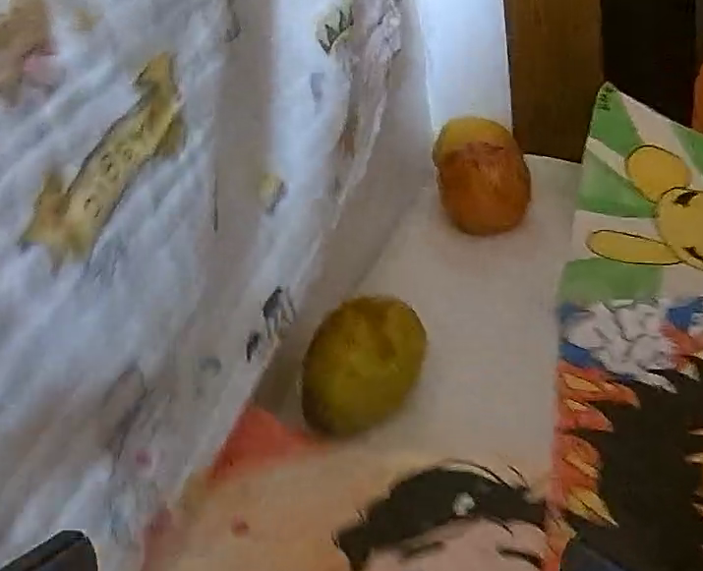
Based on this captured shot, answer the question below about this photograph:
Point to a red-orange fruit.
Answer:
[481, 187]

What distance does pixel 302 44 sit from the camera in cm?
30.0

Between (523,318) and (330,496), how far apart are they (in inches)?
6.47

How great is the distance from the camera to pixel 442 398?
342 millimetres

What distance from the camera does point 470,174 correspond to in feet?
1.55

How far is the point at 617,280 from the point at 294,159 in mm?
224

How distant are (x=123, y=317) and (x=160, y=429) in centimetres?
4.3

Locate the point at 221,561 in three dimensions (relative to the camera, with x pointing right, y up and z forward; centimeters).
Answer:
(-4.9, -10.3, 25.7)

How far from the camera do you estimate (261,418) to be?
0.31 m

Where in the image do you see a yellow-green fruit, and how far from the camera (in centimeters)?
(363, 364), 30.9 centimeters

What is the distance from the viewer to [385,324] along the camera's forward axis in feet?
1.04

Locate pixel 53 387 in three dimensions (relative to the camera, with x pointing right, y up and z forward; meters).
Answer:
(-0.072, -0.024, 0.164)

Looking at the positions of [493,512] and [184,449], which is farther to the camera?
[493,512]

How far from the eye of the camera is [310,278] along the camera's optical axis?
0.32m

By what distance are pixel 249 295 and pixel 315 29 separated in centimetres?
12.0

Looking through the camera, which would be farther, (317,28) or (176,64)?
(317,28)

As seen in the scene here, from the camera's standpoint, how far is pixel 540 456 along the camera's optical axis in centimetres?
29.9

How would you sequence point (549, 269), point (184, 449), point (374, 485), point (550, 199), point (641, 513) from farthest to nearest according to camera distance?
1. point (550, 199)
2. point (549, 269)
3. point (374, 485)
4. point (641, 513)
5. point (184, 449)

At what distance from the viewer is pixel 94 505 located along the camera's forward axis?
7.14 inches
